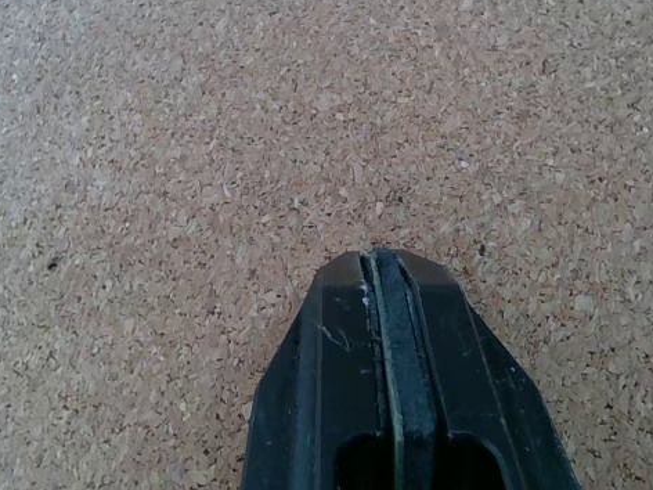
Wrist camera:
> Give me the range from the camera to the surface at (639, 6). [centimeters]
It's 12.2cm away.
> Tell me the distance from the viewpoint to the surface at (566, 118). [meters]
Close to 0.113m.
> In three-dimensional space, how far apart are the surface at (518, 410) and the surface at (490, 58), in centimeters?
roughly 8.6cm
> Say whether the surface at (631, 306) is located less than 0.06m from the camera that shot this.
no
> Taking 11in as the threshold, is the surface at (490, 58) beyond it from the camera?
no
